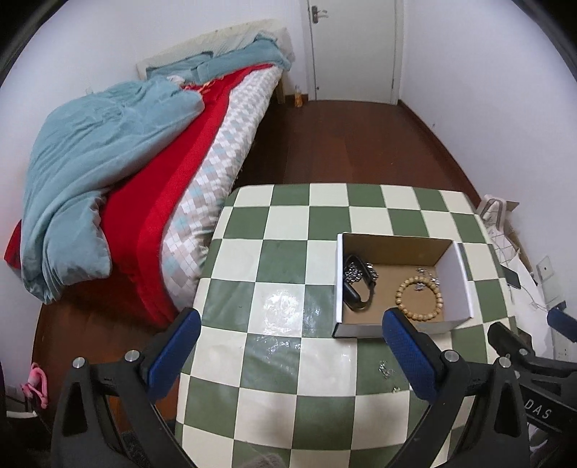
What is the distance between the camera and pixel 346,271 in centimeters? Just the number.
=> 31.0
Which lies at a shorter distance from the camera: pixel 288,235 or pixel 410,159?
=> pixel 288,235
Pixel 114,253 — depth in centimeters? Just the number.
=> 33.1
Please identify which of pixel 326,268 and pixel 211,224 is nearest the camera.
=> pixel 326,268
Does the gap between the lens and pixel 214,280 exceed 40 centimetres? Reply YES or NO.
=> NO
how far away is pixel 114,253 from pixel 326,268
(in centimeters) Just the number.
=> 39.9
